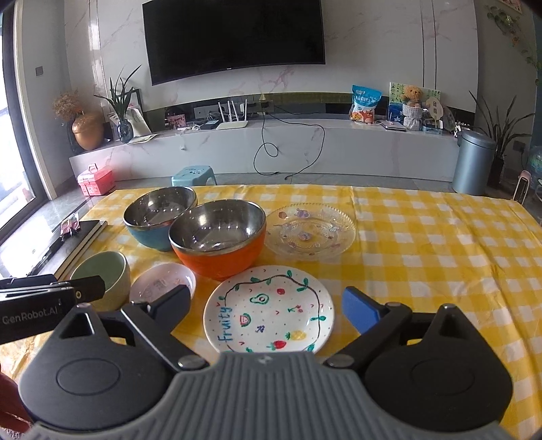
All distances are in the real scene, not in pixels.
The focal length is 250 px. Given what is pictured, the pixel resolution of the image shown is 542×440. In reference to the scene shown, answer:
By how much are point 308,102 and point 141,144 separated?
1.220 metres

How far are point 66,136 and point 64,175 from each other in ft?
1.276

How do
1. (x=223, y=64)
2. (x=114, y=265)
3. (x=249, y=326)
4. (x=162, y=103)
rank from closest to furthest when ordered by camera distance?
(x=249, y=326), (x=114, y=265), (x=223, y=64), (x=162, y=103)

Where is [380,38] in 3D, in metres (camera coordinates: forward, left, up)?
(1.161, -0.729, 1.213)

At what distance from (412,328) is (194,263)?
25.9cm

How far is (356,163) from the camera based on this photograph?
1467 mm

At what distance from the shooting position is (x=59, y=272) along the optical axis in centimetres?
33.4

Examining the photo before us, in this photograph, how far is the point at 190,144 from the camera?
1.569 metres

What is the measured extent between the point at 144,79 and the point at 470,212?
210.6 centimetres

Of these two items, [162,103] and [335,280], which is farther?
[162,103]

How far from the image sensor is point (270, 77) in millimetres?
1475

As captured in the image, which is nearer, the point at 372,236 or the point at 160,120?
the point at 372,236

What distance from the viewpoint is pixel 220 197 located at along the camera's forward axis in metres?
0.528

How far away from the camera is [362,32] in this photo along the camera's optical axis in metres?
1.166

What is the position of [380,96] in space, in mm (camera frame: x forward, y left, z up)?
(1377, -739, 859)

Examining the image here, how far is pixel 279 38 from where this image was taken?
1227 millimetres

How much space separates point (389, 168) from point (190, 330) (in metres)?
1.532

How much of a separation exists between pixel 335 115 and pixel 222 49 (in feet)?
2.868

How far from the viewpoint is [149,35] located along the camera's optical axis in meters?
1.263

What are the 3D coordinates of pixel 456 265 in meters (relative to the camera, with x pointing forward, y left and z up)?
(0.305, -0.289, -0.057)

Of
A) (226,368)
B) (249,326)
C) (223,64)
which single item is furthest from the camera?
(223,64)

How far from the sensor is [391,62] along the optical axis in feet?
4.085

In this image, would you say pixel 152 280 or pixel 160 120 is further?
pixel 160 120
